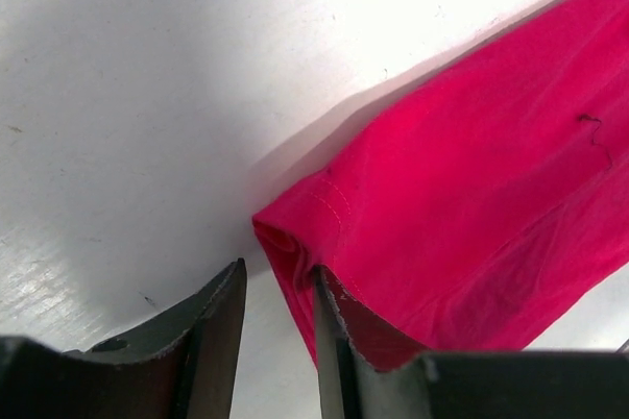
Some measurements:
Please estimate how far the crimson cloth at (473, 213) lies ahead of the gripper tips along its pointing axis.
1.9 in.
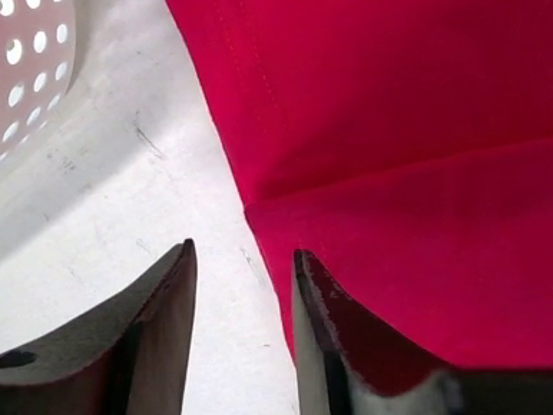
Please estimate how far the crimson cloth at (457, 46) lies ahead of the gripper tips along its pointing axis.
1.5 in.
